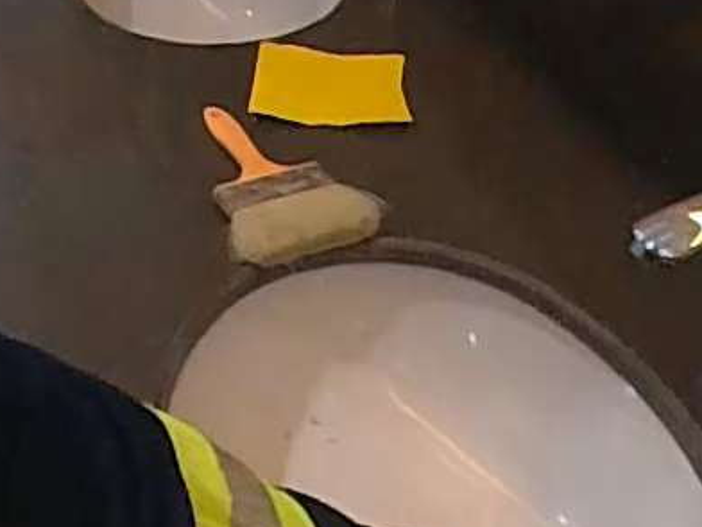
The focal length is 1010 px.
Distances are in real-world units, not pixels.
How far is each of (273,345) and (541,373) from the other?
21.5 centimetres

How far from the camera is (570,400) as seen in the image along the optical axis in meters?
0.821

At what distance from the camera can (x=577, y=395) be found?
0.819m

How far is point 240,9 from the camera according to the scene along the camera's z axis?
1372mm

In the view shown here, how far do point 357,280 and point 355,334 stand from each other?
0.146 ft

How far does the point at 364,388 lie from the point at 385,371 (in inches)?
0.86

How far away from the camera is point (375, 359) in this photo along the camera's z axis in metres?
0.824

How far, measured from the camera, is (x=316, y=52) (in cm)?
105.1

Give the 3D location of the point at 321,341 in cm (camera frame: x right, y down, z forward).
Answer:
(-2.4, 6.2, 81.3)

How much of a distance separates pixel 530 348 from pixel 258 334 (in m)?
0.217

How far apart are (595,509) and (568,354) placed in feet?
0.399

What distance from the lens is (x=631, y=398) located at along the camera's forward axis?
816 millimetres

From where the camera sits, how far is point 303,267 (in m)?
0.792

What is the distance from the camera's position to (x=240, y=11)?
1374 millimetres

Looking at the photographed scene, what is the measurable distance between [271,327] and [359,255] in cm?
9.0

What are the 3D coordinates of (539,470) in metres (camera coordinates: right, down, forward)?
(0.149, 0.163, 0.827)

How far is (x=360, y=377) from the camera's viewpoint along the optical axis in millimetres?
825

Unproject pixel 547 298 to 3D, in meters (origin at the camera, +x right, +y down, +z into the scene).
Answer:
(0.144, 0.025, 0.761)
